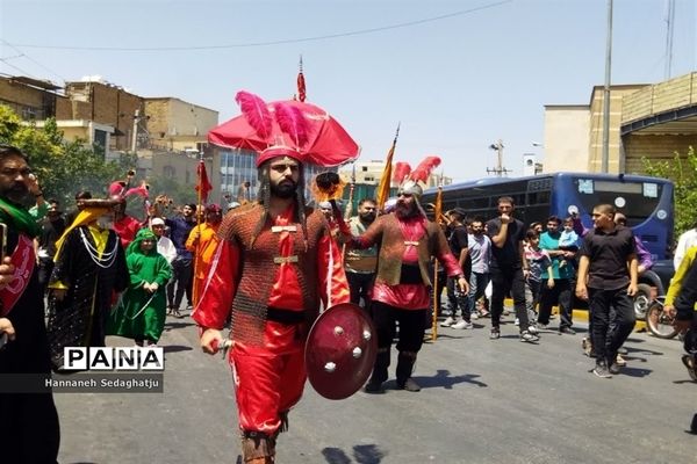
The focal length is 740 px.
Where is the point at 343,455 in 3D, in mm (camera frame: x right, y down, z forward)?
(-35, 1508, 4977)

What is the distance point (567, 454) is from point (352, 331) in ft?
6.83

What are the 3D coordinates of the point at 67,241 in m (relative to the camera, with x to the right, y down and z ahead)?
(-2.54, 0.09, 6.68)

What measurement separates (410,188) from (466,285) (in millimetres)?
1103

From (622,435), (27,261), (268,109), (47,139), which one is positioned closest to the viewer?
(27,261)

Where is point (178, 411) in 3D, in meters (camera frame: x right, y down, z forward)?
(-1.39, 1.46, 6.02)

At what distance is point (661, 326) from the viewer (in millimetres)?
11703

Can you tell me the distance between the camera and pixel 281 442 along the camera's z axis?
5.26 metres

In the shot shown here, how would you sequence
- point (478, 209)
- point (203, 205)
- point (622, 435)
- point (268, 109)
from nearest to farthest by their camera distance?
point (268, 109), point (622, 435), point (203, 205), point (478, 209)

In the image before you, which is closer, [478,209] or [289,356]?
[289,356]

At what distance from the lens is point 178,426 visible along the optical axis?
5559mm

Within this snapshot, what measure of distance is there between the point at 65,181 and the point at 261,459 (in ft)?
128

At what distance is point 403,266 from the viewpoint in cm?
702

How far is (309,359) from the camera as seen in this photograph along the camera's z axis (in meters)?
3.84

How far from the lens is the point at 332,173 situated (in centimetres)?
631

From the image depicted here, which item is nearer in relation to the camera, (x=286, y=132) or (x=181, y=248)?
(x=286, y=132)

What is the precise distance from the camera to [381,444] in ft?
17.1

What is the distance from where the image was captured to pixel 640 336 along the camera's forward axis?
459 inches

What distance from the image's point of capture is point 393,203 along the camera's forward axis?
8.24m

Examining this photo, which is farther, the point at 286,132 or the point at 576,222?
the point at 576,222

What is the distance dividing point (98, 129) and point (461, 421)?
179 feet

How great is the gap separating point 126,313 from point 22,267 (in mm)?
4391

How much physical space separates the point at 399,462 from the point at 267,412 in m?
1.36
